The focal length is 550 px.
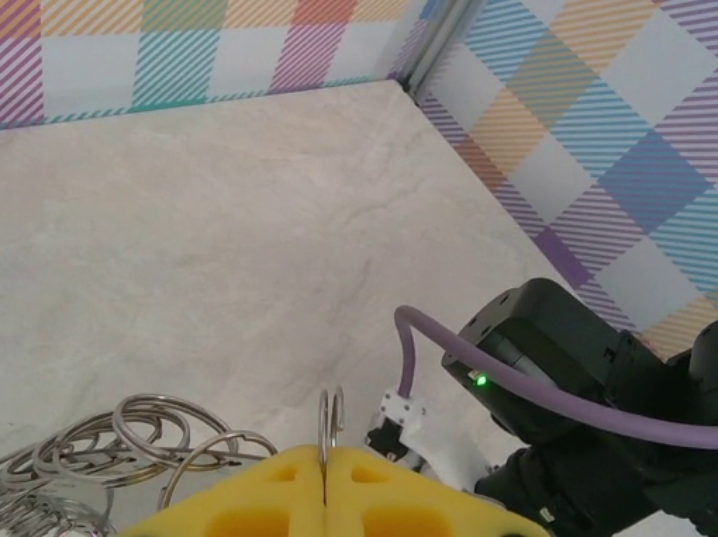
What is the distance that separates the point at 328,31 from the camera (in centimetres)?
65.5

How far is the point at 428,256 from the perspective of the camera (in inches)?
23.74

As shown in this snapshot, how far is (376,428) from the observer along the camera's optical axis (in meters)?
0.338

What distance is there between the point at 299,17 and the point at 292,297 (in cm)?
32.5

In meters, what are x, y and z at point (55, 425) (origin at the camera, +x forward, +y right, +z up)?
(0.355, -0.203, -0.105)

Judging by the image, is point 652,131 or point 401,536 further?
point 652,131

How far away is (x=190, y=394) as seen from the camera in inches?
16.00

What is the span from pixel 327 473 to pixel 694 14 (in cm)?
66.7

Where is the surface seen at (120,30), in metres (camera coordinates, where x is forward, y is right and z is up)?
(0.484, -0.216, 0.216)

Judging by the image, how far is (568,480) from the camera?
0.280 m

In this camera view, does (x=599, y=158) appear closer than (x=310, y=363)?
No

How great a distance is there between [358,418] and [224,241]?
0.198 metres

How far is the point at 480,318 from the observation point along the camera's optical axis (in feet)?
0.984

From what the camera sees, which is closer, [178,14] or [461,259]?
[178,14]

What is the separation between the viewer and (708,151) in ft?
1.975

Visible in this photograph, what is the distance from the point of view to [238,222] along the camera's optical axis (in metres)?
0.520

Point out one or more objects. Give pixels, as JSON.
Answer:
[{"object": "keyring", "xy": [106, 470]}]

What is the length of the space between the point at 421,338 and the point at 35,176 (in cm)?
37.6
